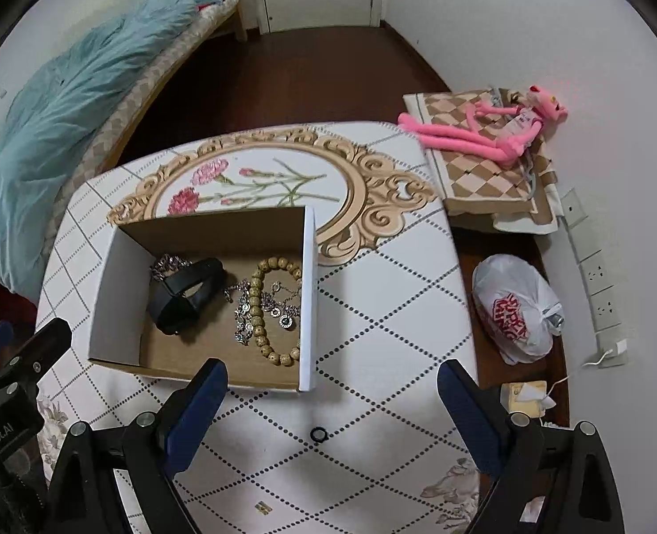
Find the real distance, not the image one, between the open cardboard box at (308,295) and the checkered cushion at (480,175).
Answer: Straight line: 61.1cm.
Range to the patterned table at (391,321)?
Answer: That's 21.9cm.
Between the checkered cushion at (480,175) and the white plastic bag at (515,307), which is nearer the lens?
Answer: The white plastic bag sits closer.
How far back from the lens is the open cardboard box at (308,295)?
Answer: About 15.6cm.
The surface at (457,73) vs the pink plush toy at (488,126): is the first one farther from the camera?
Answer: Yes.
